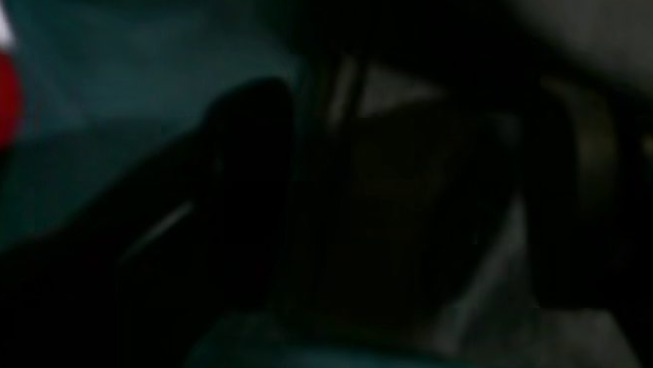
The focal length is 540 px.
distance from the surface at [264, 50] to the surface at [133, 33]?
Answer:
Roughly 0.034m.
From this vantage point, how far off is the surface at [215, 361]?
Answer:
The depth is 0.142m.
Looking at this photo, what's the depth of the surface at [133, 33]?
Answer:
I'd say 0.144m.
